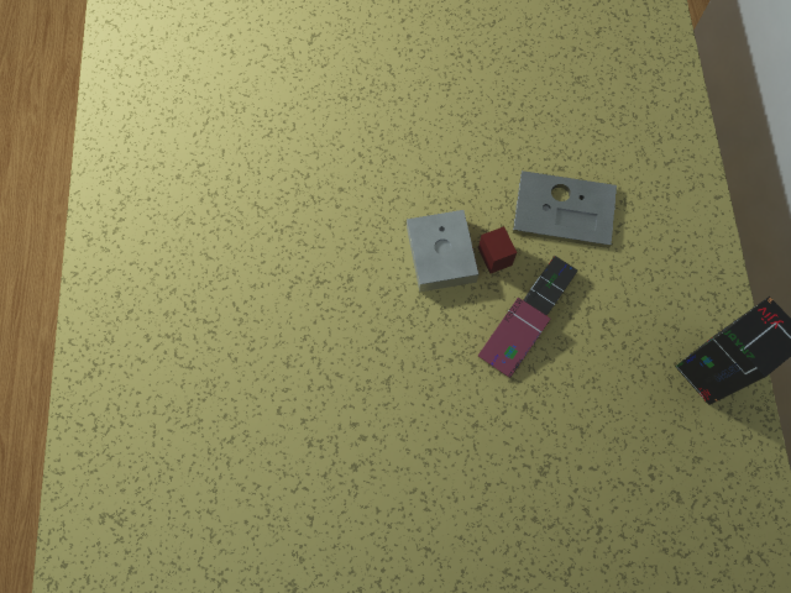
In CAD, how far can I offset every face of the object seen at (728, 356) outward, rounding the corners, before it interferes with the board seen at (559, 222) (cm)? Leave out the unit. 19.5
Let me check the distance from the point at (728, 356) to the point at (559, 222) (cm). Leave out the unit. 33.0
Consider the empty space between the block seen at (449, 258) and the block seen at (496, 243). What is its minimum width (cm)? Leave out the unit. 1.4
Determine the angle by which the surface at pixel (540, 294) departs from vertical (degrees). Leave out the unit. 90
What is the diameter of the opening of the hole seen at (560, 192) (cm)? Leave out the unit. 3.0
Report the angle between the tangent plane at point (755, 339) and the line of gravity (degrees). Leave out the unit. 90
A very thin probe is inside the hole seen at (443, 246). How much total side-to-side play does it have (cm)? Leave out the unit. 2.6
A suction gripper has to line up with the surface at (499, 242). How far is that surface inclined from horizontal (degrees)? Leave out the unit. 0
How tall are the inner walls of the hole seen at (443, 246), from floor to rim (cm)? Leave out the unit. 0.6
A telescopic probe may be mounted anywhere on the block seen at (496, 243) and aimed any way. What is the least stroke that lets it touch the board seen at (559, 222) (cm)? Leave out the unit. 2.3
